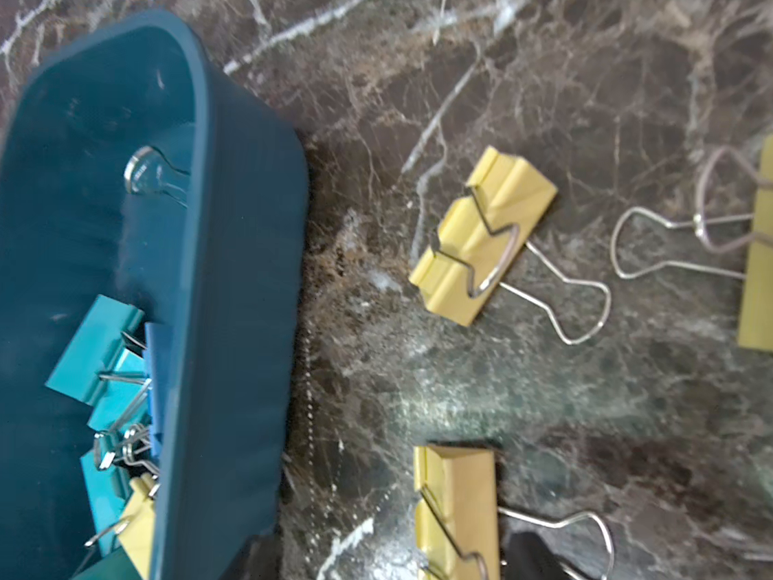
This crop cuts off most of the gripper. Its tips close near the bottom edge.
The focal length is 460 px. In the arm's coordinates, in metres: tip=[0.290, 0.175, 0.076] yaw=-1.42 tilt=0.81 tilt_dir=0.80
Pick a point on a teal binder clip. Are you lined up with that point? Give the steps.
Teal binder clip: at (94, 348)
Going straight down, the gripper lands at: (483, 503)
Error right in the picture ≈ -0.203 m
Error up in the picture ≈ 0.047 m
Picture right, in the arm's axes = (cos(yaw), sin(yaw)) = (cos(-1.42), sin(-1.42)) = (0.150, -0.989)
Picture up, in the arm's axes = (-sin(yaw), cos(yaw)) = (0.989, 0.150)
Move = error right * picture right + error up * picture up = -0.203 * (0.150, -0.989) + 0.047 * (0.989, 0.150) = (0.016, 0.208) m
Goal = tip + move = (0.290, 0.175) + (0.016, 0.208) = (0.306, 0.383) m
Length of the move = sqrt(0.016^2 + 0.208^2) = 0.209 m
Lined up (within 0.02 m)? 0.209 >= 0.02, so no
